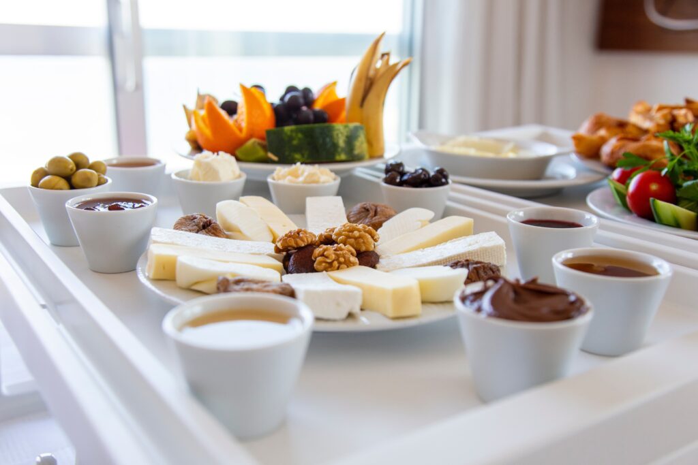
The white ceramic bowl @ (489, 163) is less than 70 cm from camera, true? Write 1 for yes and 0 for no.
0

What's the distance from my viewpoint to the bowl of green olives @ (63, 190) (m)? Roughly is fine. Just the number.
0.81

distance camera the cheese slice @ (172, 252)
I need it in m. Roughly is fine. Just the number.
0.69

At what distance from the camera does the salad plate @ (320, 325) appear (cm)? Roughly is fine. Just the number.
63

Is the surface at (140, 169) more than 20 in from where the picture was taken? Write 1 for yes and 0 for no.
1

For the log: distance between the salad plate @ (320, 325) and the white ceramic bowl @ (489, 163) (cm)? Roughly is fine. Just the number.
43

